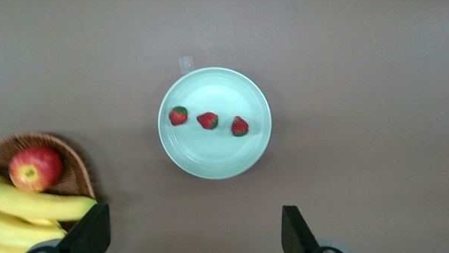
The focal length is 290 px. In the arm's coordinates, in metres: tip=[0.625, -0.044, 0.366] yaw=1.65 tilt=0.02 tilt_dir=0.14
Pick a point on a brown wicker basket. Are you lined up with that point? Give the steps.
Brown wicker basket: at (74, 181)
Where the gripper would land: (209, 114)
Offset right in the image ≈ -0.246 m
Offset up in the image ≈ -0.117 m
Image right, in the arm's axes = (cos(yaw), sin(yaw)) = (cos(1.65), sin(1.65)) = (-0.079, 0.997)
Image up, in the arm's axes = (-sin(yaw), cos(yaw)) = (-0.997, -0.079)
Move = offset right × image right + offset up × image up = -0.246 × (-0.079, 0.997) + (-0.117) × (-0.997, -0.079) = (0.136, -0.236) m
Goal = tip + move = (0.625, -0.044) + (0.136, -0.236) = (0.761, -0.280) m
Length of the move = √(0.136² + (-0.236)²) = 0.272 m
Lined up (within 0.02 m)? 0.272 ≥ 0.02, so no
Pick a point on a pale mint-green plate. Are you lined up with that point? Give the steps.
Pale mint-green plate: at (213, 154)
Where the gripper would land: (209, 114)
Offset right in the image ≈ 0.007 m
Offset up in the image ≈ -0.075 m
Image right, in the arm's axes = (cos(yaw), sin(yaw)) = (cos(1.65), sin(1.65)) = (-0.079, 0.997)
Image up, in the arm's axes = (-sin(yaw), cos(yaw)) = (-0.997, -0.079)
Move = offset right × image right + offset up × image up = 0.007 × (-0.079, 0.997) + (-0.075) × (-0.997, -0.079) = (0.074, 0.013) m
Goal = tip + move = (0.625, -0.044) + (0.074, 0.013) = (0.699, -0.031) m
Length of the move = √(0.074² + 0.013²) = 0.075 m
Lined up (within 0.02 m)? 0.075 ≥ 0.02, so no
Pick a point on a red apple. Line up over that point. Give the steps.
Red apple: at (36, 166)
Where the gripper would land: (209, 114)
Offset right in the image ≈ -0.279 m
Offset up in the image ≈ -0.070 m
Image right, in the arm's axes = (cos(yaw), sin(yaw)) = (cos(1.65), sin(1.65)) = (-0.079, 0.997)
Image up, in the arm's axes = (-sin(yaw), cos(yaw)) = (-0.997, -0.079)
Move = offset right × image right + offset up × image up = -0.279 × (-0.079, 0.997) + (-0.070) × (-0.997, -0.079) = (0.092, -0.273) m
Goal = tip + move = (0.625, -0.044) + (0.092, -0.273) = (0.717, -0.317) m
Length of the move = √(0.092² + (-0.273)²) = 0.288 m
Lined up already (within 0.02 m)? 0.288 ≥ 0.02, so no
